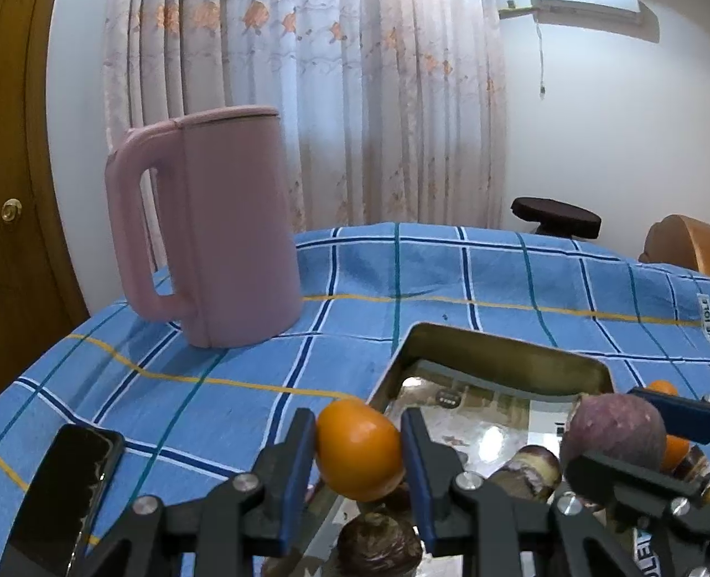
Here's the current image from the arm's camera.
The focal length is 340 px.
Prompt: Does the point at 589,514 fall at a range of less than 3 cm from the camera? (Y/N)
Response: N

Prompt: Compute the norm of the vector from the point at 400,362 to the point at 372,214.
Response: 123.2 cm

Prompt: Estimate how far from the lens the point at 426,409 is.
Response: 21.5 cm

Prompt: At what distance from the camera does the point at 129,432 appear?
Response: 19.2 cm

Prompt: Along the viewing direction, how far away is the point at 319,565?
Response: 12.0 cm

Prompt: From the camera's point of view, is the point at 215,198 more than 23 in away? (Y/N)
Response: N

